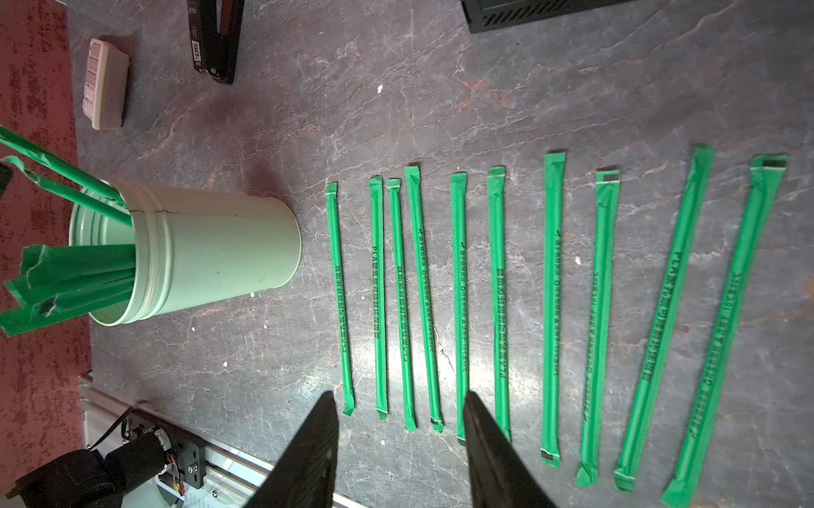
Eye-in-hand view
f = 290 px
the straw @ (94, 187) lateral side vs the fingertips	left
TCP lateral offset to the black stapler	left 228 mm
forward reach from the gripper tips to the black stapler	342 mm
remaining stroke from fingertips to the straw @ (94, 187)	125 mm
